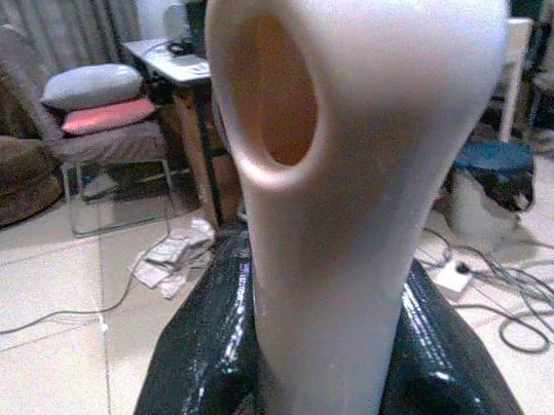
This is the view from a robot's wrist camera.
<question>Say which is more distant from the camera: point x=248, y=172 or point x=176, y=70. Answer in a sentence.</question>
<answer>Point x=176, y=70, it's more distant.</answer>
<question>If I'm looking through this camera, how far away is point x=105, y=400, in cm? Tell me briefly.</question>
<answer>100.9 cm, roughly.</answer>
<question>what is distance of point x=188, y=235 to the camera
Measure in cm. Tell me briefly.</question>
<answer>Approximately 144.7 cm.</answer>
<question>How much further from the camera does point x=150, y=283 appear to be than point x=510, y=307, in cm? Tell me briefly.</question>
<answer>Around 24.0 cm deeper.</answer>
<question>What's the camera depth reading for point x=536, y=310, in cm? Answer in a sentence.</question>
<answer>Point x=536, y=310 sits about 111.9 cm away.</answer>
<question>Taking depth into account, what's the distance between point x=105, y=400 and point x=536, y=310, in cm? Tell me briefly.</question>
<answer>About 112.9 cm.</answer>
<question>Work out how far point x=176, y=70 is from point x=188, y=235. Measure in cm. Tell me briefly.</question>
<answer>Close to 56.2 cm.</answer>
